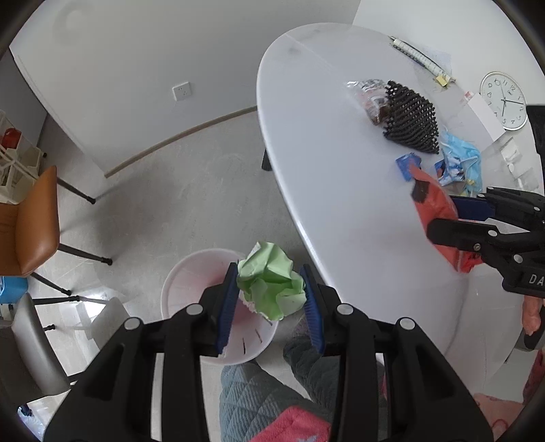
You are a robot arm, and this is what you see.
the camera and the surface at [205, 212] less than 40 centimetres apart? Answer yes or no. Answer: No.
Of the surface at [88, 223] and the surface at [219, 386], which sits deeper in the scene? Answer: surface at [88, 223]
how far the surface at [289, 146] from the surface at [88, 223]
[cm] Roughly is fine. Leave out the unit. Answer: 128
Has the surface at [423, 251] got more than 54 centimetres of space between it and the camera? Answer yes or no. Answer: No.
Based on this photo, what's the distance between the surface at [205, 212] and the surface at [329, 134]? [cm] Roughly is fine. Leave out the unit. Answer: 83
Please tell me the depth of the surface at [431, 316] as seen from the camera. [cm] Roughly is fine. Leave out the unit. Answer: 20
How far off is the surface at [329, 134] from whoever took this picture? [cm] Roughly is fine. Leave out the unit. Answer: 27
How long would a straight line from the surface at [219, 386] to the surface at [431, 316] be? [cm] Roughly is fine. Leave out the unit. Answer: 95
